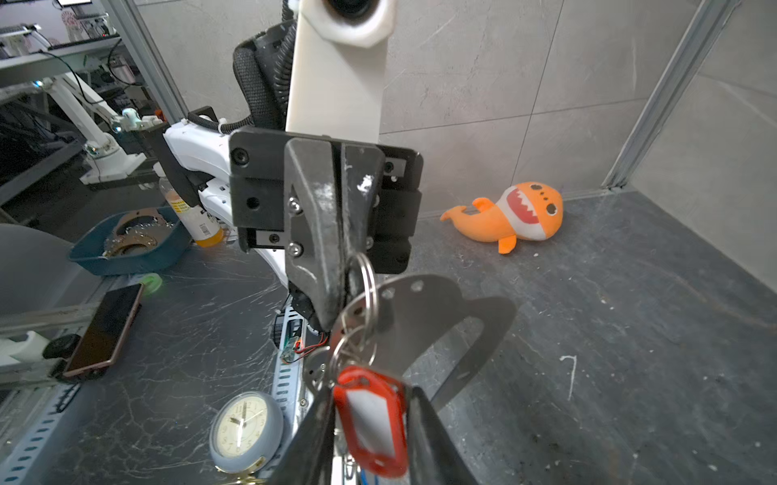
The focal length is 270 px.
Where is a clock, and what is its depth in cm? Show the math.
Location: (247, 430)
Opposite edges: (210, 432), (282, 432)
Size in the image = 282 - 210 = 72 px
True size ~ 8.9 cm
Depth = focal length * true size / size in the image = 270 * 8.9 / 72 = 33.4 cm
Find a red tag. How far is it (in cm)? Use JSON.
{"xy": [368, 395], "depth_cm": 8.0}
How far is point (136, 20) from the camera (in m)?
0.445
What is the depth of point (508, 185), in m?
0.728
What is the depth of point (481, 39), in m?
0.518
